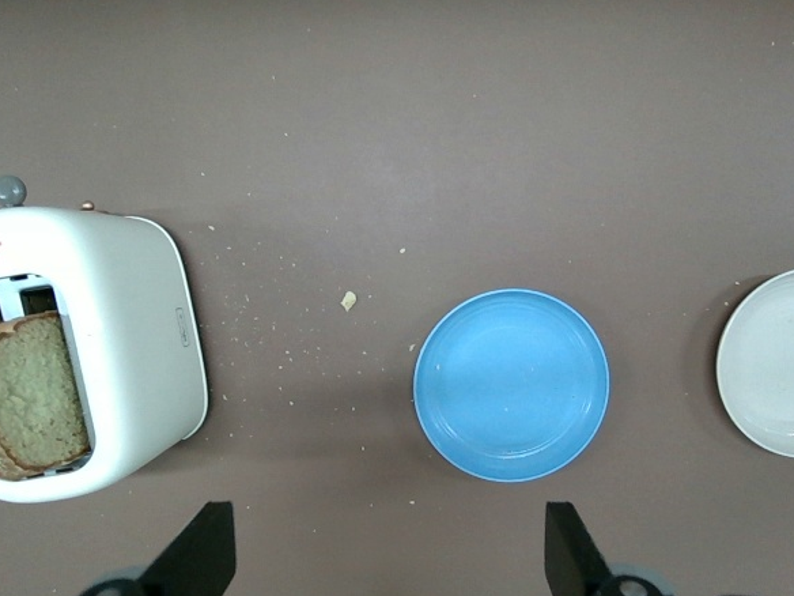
When adding a border on one side to centre the toaster located at (98, 267), which side is left without a border, right or left?

Right.

Which gripper side, right or left, should face away from the slice located at (34, 422) for a sideways push, as the camera sees it?

Right.

